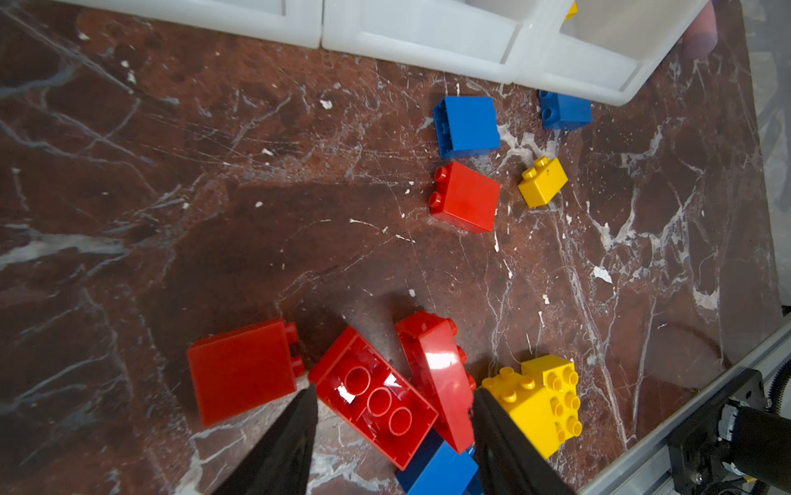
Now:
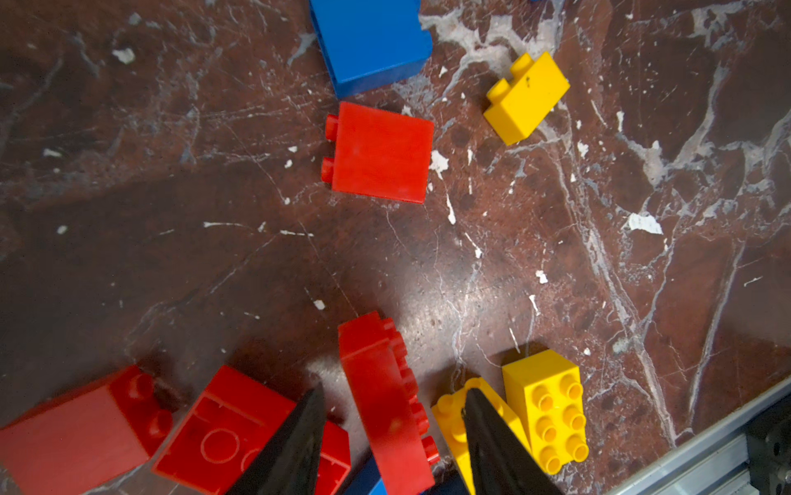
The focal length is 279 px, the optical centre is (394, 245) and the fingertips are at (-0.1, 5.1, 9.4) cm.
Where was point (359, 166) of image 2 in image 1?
[459, 201]
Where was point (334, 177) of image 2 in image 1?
[445, 205]
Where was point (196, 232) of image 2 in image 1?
[344, 224]
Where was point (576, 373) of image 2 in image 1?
[573, 367]
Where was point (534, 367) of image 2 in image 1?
[544, 363]
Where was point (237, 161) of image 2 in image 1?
[378, 183]
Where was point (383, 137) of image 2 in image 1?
[474, 187]
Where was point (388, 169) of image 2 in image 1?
[474, 207]
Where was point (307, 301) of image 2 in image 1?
[404, 288]
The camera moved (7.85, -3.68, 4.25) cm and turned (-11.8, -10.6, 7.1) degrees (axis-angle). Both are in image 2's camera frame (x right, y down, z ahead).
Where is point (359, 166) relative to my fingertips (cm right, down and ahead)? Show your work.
Match in image 1: (459, 201)
Lens distortion: small
With the camera's turn undone = (459, 201) rotated by (11.8, 10.6, -7.1) degrees = (512, 122)
Parallax in x = 512 − 359 = 153 px
Pixels from centre = 512 − 394 = 118 px
Depth = (focal length × move right − pixels from centre × move ahead) / parallax = (279 × 7.85 − 118 × 4.25) / 153 = (2190.15 − 501.5) / 153 = 1688.65 / 153 = 11.0 cm
Right of the camera ≈ -1.4 cm
Down from the camera ≈ -2.9 cm
Offset = (right, down, depth) − fingertips = (-1.4, -2.9, 11.0) − (-0.1, 5.1, 9.4) = (-1.3, -8.0, 1.6) cm
If I closed now, would that point be between the fingertips? no
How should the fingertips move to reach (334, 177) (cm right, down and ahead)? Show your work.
Match in image 1: (445, 205)
Lens distortion: small
With the camera's turn undone = (445, 205) rotated by (11.8, 10.6, -7.1) degrees = (496, 129)
Parallax in x = 496 − 334 = 162 px
Pixels from centre = 496 − 394 = 102 px
Depth = (focal length × move right − pixels from centre × move ahead) / parallax = (279 × 7.85 − 102 × 4.25) / 162 = (2190.15 − 433.5) / 162 = 1756.65 / 162 = 10.8 cm
Right of the camera ≈ -2.3 cm
Down from the camera ≈ -2.5 cm
Offset = (right, down, depth) − fingertips = (-2.3, -2.5, 10.8) − (-0.1, 5.1, 9.4) = (-2.2, -7.6, 1.4) cm
If I closed now, would that point be between the fingertips? no
